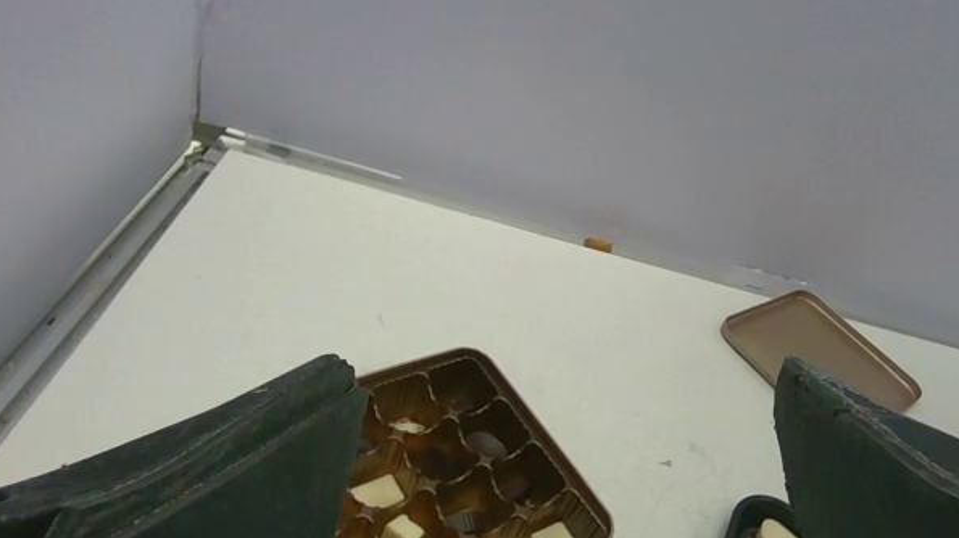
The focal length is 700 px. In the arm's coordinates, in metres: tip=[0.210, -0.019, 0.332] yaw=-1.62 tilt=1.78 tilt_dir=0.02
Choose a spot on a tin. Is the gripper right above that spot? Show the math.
Tin: at (589, 517)
Going straight down, the gripper lands: below the image
Offset right in the image ≈ 0.107 m
Offset up in the image ≈ 0.161 m
Image right, in the arm's axes = (cos(yaw), sin(yaw)) = (cos(-1.62), sin(-1.62)) = (-0.049, -0.999)
Image up, in the arm's axes = (-sin(yaw), cos(yaw)) = (0.999, -0.049)
Move = offset right × image right + offset up × image up = 0.107 × (-0.049, -0.999) + 0.161 × (0.999, -0.049) = (0.156, -0.115) m
New position = tip + move = (0.210, -0.019) + (0.156, -0.115) = (0.366, -0.134) m
Distance to move = √(0.156² + (-0.115)²) = 0.194 m
Lined up (within 0.02 m)? 0.194 ≥ 0.02, so no
